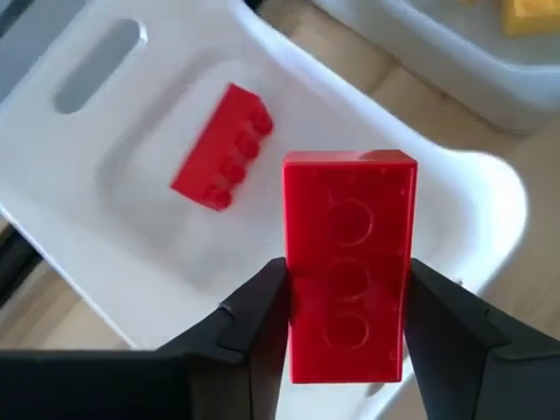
Input: If the picture were mirrored horizontally, on which side of the yellow brick at column 533, row 16 would the red block at column 349, row 188 show up, right or left? Answer in JSON.
Output: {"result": "right"}
Input: Would the red block at column 349, row 188 need a longer hook than the yellow brick at column 533, row 16 to pull it in to the camera? Answer in JSON.
Output: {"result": "no"}
Input: Tapping the red block at column 349, row 188 on its left side as the camera sees it: will that move the red block at column 349, row 188 away from the yellow brick at column 533, row 16? Answer in JSON.
Output: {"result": "no"}
Input: Is the claim 'the red block at column 349, row 188 is nearer the camera than the yellow brick at column 533, row 16' false? Answer in JSON.
Output: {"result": "no"}
